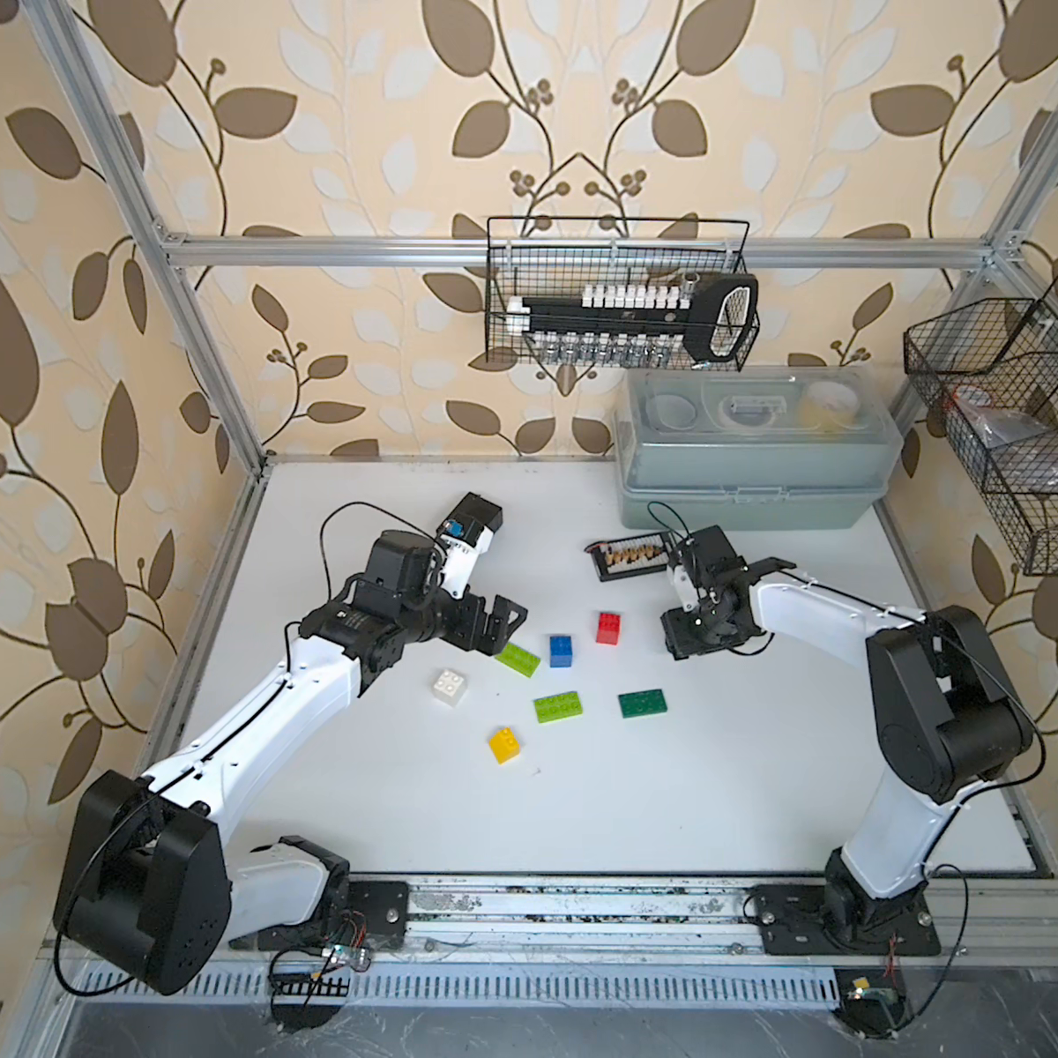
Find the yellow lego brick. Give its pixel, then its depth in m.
(503, 740), 0.869 m
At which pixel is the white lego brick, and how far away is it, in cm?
(449, 687), 90.4 cm
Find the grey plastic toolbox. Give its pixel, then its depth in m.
(696, 447), 0.960 m
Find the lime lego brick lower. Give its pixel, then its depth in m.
(557, 707), 0.916 m
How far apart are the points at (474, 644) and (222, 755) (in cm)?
31.3
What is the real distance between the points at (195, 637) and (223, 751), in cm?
66.9
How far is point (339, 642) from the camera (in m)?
0.58
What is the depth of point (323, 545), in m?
0.68
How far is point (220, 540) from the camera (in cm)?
117.5
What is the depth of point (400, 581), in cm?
63.8
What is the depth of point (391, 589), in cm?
63.3
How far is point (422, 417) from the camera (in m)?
1.20
